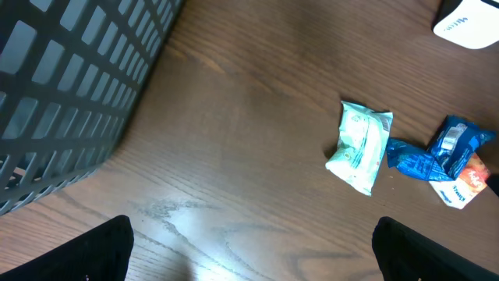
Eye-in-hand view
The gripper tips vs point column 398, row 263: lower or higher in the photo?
higher
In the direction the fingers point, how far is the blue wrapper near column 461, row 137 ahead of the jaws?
9.9in
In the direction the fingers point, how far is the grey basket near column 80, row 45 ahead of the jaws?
4.6in
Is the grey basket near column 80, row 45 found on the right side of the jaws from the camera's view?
no
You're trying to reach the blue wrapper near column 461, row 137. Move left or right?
right
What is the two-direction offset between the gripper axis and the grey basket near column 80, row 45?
4.7in to the left, 2.2in up
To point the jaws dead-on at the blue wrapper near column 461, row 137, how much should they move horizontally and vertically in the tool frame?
11.8in to the right, 3.2in down
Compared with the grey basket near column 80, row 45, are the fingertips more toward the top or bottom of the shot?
bottom
